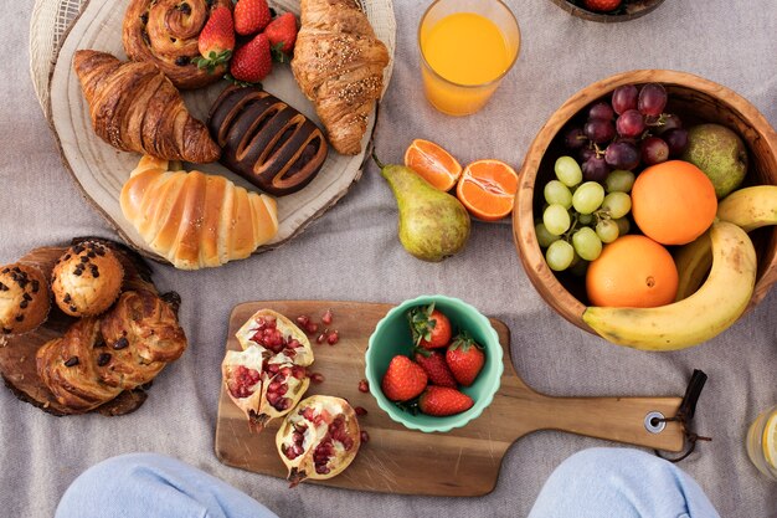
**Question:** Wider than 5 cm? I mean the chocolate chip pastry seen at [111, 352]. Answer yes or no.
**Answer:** yes

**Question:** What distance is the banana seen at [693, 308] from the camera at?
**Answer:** approximately 84.6 cm

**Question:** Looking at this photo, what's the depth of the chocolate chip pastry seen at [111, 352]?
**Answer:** approximately 94.8 cm

